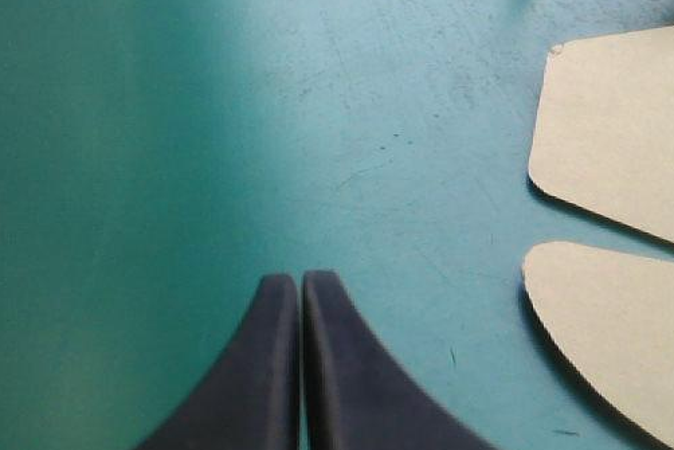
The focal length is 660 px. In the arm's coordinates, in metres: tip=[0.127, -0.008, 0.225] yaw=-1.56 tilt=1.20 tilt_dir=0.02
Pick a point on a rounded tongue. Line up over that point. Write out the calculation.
Rounded tongue: pixel (634, 353)
Spot straight below the gripper: below the image
Gap right in the image ≈ 0.135 m
Gap up in the image ≈ 0.081 m
Image right, in the arm's axes = (cos(yaw), sin(yaw)) = (cos(-1.56), sin(-1.56)) = (0.011, -1.000)
Image up, in the arm's axes = (-sin(yaw), cos(yaw)) = (1.000, 0.011)
Move = gap right × image right + gap up × image up = 0.135 × (0.011, -1.000) + 0.081 × (1.000, 0.011) = (0.082, -0.134) m
New position = tip + move = (0.127, -0.008) + (0.082, -0.134) = (0.209, -0.142) m
Length of the move = √(0.082² + (-0.134)²) = 0.157 m
Lined up already (within 0.02 m)? 0.157 ≥ 0.02, so no
